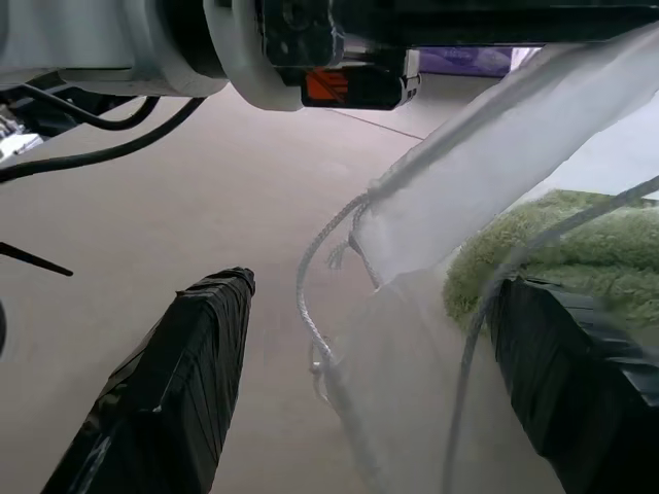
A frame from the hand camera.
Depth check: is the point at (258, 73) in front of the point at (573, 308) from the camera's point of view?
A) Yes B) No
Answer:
B) No
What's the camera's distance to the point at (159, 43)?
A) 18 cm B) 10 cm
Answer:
B) 10 cm
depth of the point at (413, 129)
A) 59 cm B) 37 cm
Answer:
B) 37 cm
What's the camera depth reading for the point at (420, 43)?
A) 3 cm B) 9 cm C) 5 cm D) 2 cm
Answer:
B) 9 cm
